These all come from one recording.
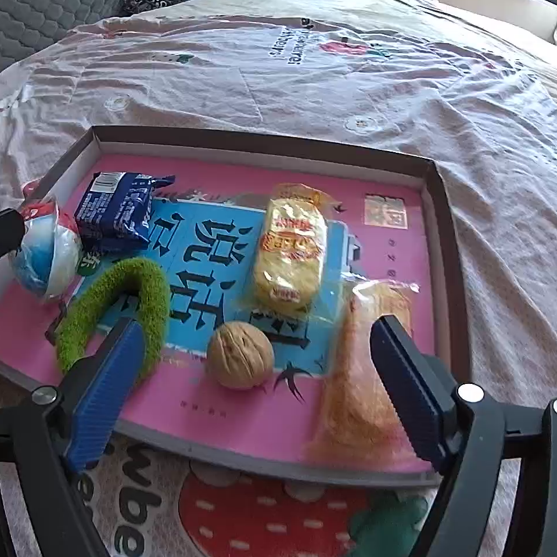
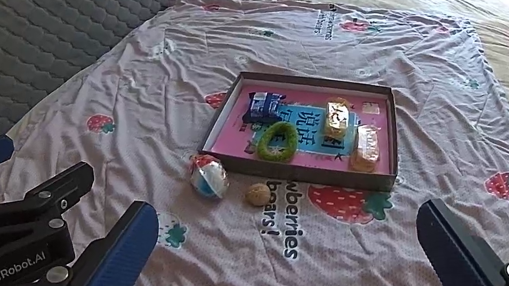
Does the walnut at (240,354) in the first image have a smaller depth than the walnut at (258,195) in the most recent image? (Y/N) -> Y.
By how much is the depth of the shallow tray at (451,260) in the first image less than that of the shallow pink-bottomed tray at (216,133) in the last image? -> 353 mm.
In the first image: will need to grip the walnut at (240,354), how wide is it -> Approximately 33 mm.
